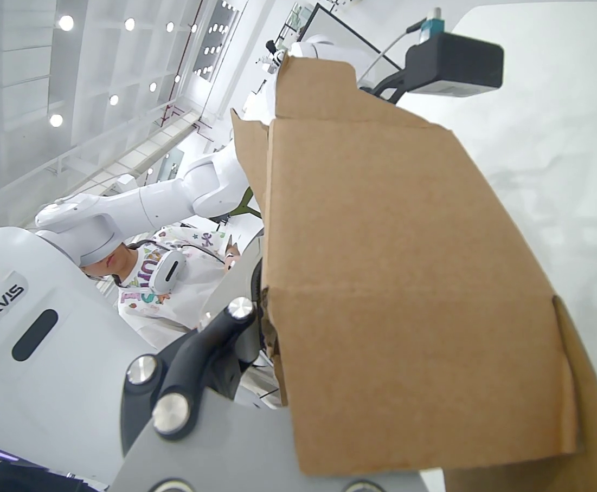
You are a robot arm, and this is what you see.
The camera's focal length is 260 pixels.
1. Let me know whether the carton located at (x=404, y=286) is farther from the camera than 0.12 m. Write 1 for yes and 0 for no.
0
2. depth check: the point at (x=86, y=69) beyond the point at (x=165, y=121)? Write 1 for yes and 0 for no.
0
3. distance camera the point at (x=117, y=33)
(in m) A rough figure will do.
4.0
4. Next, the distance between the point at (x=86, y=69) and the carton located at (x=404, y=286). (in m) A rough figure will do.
6.2
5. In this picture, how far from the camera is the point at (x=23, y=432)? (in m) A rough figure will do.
0.3
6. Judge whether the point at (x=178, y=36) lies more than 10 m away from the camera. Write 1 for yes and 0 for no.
0
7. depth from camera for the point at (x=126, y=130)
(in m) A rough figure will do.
5.5
